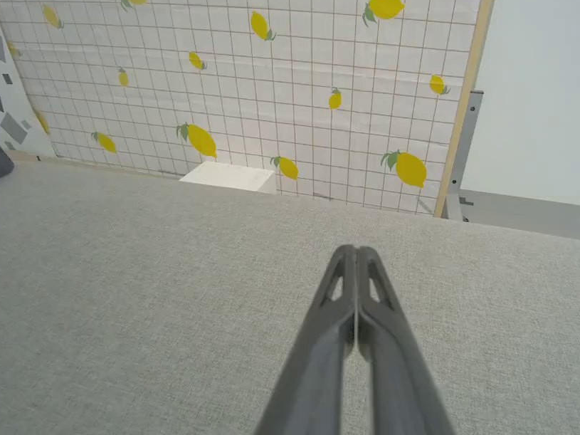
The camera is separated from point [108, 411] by 9 inches.
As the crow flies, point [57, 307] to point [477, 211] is 43 inches.
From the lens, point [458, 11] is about 26 inches away.
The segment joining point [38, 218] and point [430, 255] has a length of 17 inches.
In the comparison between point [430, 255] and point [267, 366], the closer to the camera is point [267, 366].
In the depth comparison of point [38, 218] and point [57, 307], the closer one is point [57, 307].
